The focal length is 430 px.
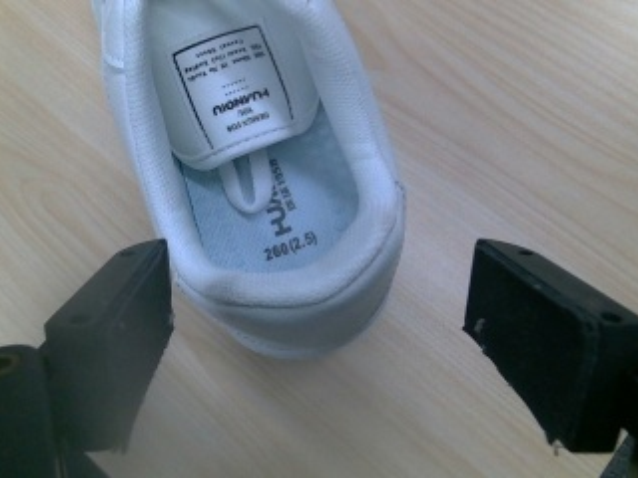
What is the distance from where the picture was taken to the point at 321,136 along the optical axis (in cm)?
17.6

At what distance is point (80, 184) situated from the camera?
21.4 centimetres

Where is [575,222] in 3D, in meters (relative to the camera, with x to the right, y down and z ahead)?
(0.124, -0.008, 0.221)

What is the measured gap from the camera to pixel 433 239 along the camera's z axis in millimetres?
217

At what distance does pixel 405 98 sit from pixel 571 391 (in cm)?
18.4

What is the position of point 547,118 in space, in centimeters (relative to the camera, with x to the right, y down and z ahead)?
(11.6, -6.2, 23.1)

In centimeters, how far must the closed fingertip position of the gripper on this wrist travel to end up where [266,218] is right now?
6.2

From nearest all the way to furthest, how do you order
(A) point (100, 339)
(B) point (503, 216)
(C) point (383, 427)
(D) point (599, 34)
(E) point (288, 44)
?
(A) point (100, 339) → (E) point (288, 44) → (C) point (383, 427) → (B) point (503, 216) → (D) point (599, 34)

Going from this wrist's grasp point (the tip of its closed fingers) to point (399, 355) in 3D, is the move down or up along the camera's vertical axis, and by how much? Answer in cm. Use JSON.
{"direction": "down", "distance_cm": 4.8}

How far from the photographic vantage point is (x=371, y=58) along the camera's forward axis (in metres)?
0.234

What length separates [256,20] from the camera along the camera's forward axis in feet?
0.527

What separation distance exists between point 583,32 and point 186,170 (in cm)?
22.1

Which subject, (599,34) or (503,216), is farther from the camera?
(599,34)

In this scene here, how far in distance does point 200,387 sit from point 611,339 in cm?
17.2

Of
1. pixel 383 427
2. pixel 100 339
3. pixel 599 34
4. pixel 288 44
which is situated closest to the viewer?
pixel 100 339

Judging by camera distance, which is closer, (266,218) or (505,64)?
(266,218)

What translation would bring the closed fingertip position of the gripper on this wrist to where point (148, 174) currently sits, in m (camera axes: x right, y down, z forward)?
(-0.050, -0.026, 0.014)

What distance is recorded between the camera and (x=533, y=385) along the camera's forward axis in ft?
0.279

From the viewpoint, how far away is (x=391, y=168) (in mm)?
138

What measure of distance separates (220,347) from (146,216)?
76 mm

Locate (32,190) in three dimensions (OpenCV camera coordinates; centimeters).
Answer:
(-14.9, -2.5, 21.2)

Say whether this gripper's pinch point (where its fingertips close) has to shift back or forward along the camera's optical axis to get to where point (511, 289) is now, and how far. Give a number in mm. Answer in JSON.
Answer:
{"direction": "back", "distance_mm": 23}

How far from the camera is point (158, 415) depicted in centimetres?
19.6

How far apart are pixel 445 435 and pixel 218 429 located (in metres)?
0.103

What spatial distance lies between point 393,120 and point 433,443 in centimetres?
15.6

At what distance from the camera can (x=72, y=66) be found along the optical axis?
0.226 metres
